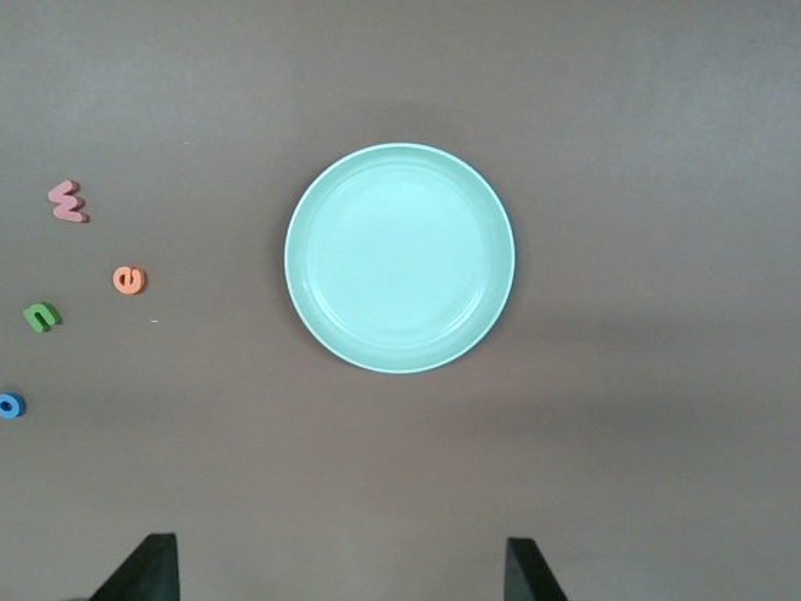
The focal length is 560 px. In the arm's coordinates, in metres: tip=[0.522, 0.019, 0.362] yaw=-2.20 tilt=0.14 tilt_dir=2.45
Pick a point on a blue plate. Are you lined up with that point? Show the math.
Blue plate: at (400, 248)
Spot straight below the gripper: (370, 313)
Error right in the picture: about 0.028 m
Error up in the picture: about 0.059 m
Picture right, in the arm's axes = (cos(yaw), sin(yaw)) = (cos(-2.20), sin(-2.20)) = (-0.589, -0.808)
Picture up, in the arm's axes = (-sin(yaw), cos(yaw)) = (0.808, -0.589)
Move = error right * picture right + error up * picture up = 0.028 * (-0.589, -0.808) + 0.059 * (0.808, -0.589) = (0.031, -0.057) m
Goal = tip + move = (0.522, 0.019) + (0.031, -0.057) = (0.553, -0.038) m
Distance to move = sqrt(0.031^2 + (-0.057)^2) = 0.065 m
Lined up (within 0.02 m)? 0.065 >= 0.02, so no
